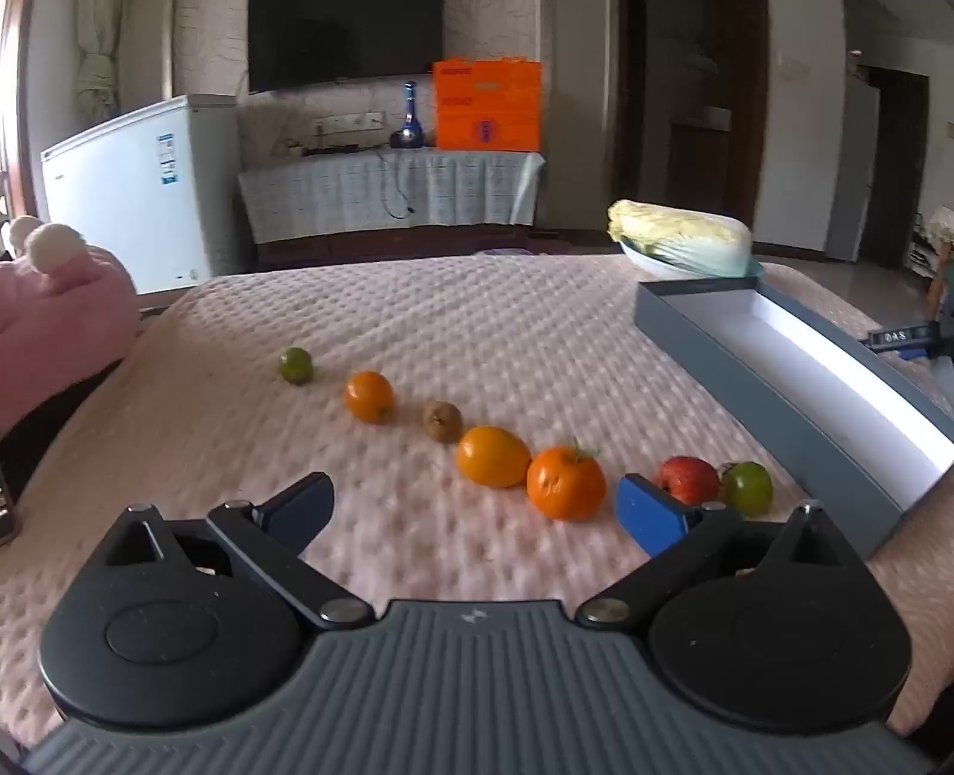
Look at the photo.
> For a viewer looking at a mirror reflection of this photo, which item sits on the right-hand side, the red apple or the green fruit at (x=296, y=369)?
the green fruit
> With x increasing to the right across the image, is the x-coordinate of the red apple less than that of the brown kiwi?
no
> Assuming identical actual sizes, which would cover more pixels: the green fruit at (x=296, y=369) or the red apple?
the red apple
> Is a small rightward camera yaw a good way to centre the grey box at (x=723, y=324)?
yes
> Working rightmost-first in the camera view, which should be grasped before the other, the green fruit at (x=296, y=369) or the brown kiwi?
the brown kiwi
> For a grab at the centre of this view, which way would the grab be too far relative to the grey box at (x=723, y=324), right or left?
left
